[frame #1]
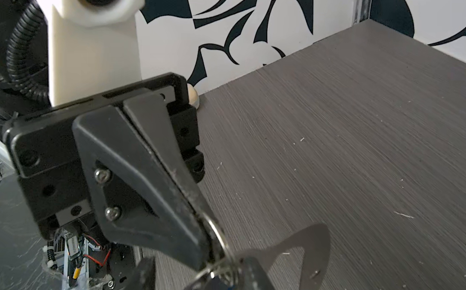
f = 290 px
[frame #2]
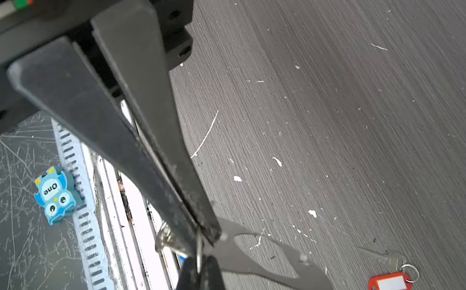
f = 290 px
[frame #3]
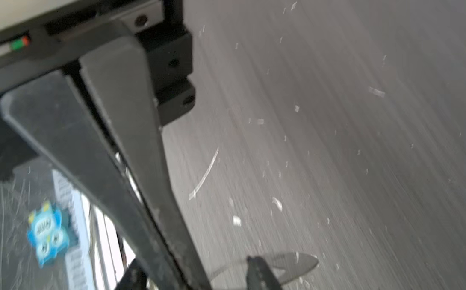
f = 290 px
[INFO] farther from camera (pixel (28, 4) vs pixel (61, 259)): Pixel (61, 259)
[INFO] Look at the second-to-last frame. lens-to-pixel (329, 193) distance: 16 in
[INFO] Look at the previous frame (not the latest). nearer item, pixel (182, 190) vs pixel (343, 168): Pixel (182, 190)
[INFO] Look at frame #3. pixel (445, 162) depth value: 17 in
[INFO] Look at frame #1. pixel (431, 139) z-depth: 21 in
